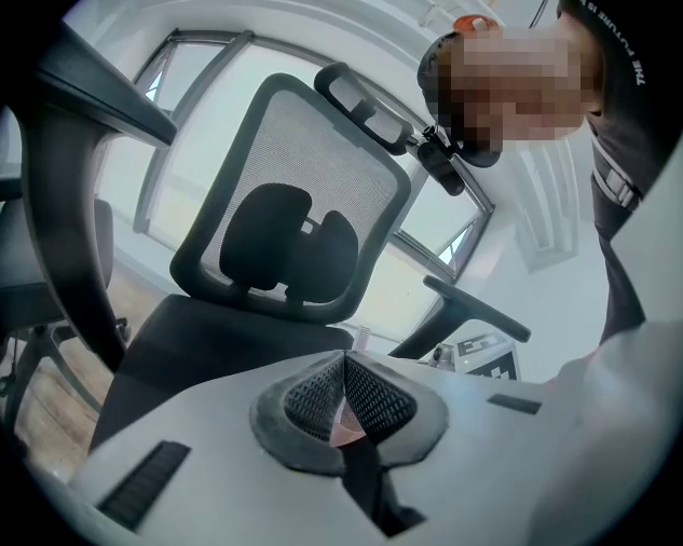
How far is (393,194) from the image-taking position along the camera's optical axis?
0.503 m

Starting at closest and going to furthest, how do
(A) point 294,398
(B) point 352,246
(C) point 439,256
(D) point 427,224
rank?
(A) point 294,398 → (B) point 352,246 → (D) point 427,224 → (C) point 439,256

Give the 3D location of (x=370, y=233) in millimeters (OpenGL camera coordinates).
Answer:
(88, 120, -481)

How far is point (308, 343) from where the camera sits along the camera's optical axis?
0.390m

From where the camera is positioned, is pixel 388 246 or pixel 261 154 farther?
pixel 388 246

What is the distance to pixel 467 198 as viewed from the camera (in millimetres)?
1214

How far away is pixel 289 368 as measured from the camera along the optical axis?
8.0cm

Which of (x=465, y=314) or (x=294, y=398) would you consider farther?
(x=465, y=314)

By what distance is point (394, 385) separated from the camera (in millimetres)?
64

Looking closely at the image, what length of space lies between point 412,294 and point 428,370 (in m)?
1.393

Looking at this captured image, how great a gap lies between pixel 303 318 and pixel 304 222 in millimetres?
268

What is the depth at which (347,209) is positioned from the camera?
415 millimetres

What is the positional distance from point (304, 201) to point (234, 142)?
0.626ft

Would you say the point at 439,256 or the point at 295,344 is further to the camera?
the point at 439,256

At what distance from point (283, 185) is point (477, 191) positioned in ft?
5.531

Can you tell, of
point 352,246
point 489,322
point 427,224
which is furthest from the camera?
point 427,224

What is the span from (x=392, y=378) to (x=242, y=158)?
40.7 cm

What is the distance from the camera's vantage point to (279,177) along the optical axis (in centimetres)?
30.7

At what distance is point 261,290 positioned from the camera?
1.214ft

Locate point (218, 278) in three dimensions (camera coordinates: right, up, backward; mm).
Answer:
(-271, -13, -310)

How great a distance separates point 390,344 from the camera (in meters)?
1.421

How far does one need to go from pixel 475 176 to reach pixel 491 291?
3.436 feet

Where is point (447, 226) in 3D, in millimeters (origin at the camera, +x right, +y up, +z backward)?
(1014, 451, -1367)
